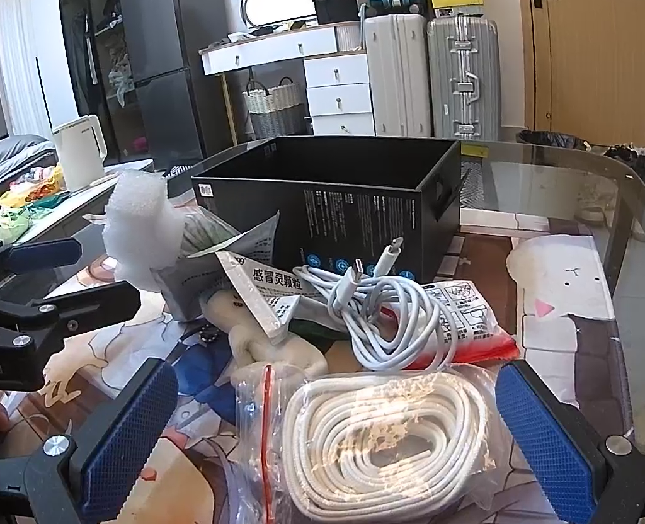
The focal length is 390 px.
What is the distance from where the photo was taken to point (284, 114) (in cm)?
210.6

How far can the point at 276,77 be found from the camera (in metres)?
2.357

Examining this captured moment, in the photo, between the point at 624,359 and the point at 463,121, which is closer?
the point at 624,359

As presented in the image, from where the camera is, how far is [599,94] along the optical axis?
1752mm

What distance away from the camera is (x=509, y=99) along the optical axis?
79.21 inches

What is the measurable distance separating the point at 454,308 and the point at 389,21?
72.83 inches

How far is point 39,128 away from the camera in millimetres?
2685

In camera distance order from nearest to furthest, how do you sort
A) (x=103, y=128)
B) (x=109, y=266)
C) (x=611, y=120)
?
(x=109, y=266) < (x=611, y=120) < (x=103, y=128)

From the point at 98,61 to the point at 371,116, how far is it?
7.032 ft

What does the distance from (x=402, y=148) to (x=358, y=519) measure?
10.70 inches

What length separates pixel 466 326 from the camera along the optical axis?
0.599ft

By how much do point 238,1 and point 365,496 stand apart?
9.160ft

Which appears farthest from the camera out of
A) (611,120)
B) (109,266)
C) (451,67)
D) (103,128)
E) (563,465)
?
(103,128)

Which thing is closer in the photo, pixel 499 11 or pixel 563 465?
pixel 563 465

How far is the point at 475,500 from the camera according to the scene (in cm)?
12.2

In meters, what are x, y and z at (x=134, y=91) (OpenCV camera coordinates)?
(-1.347, -1.203, 2.317)

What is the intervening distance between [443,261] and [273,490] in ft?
0.659

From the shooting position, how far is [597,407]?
5.55 inches

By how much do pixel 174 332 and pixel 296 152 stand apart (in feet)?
0.647

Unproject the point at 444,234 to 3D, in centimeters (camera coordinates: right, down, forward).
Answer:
(8.6, -1.9, 26.5)

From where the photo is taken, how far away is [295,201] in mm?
236

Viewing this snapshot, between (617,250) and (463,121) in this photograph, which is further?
(463,121)

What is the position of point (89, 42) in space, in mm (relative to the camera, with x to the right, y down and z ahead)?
(-1761, -1622, 2151)
